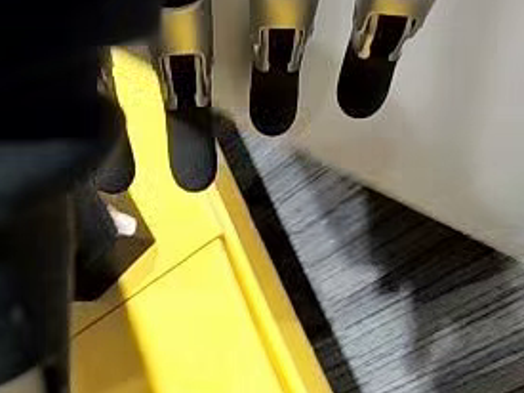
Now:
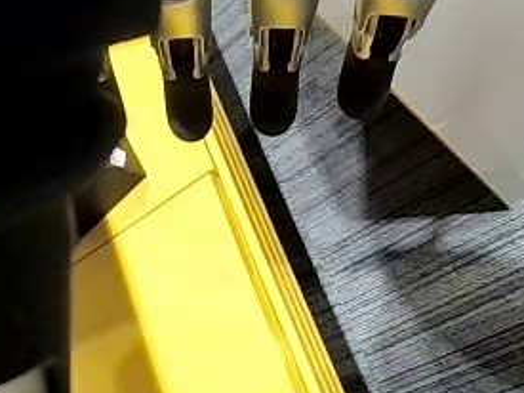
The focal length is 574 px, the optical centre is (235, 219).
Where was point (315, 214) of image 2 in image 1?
[326, 267]
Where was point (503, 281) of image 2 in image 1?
[520, 334]
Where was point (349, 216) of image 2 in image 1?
[361, 269]
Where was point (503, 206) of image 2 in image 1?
[516, 259]
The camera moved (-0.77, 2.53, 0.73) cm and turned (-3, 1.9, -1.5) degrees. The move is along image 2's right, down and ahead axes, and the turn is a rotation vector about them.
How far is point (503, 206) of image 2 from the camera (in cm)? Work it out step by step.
Match in image 1: (516, 259)
Lens distortion: small
Without the rotation = (516, 259) rotated by (3, -1.9, 1.5) degrees = (491, 235)
Parallax in y = 235 − 206 = 29 px
Pixels from centre = 235 − 219 = 16 px
Depth = (focal length × move down − pixels from centre × move ahead) / parallax = (574 × 2.53 − 16 × 0.73) / 29 = (1452.22 − 11.68) / 29 = 1440.54 / 29 = 49.7 cm
